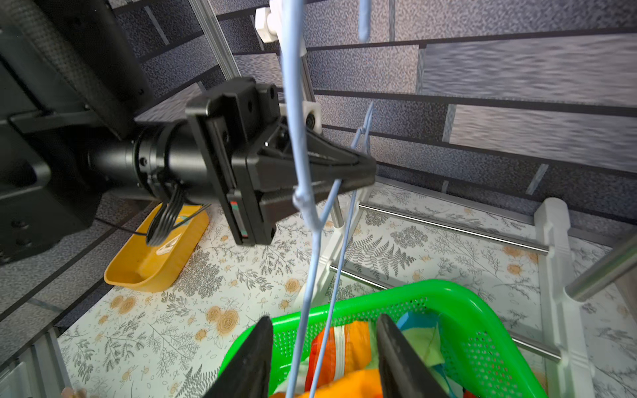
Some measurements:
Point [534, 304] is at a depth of 36.0 centimetres.
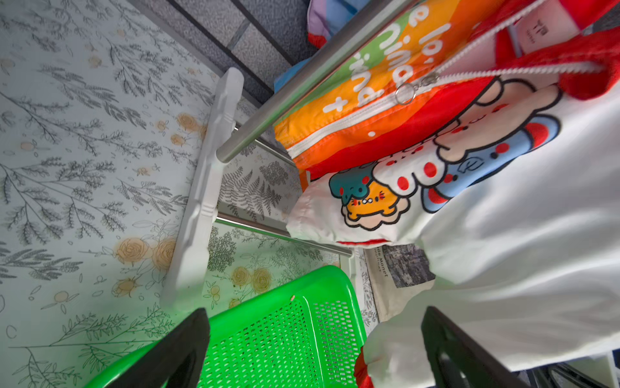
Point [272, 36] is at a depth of 41.3 centimetres.
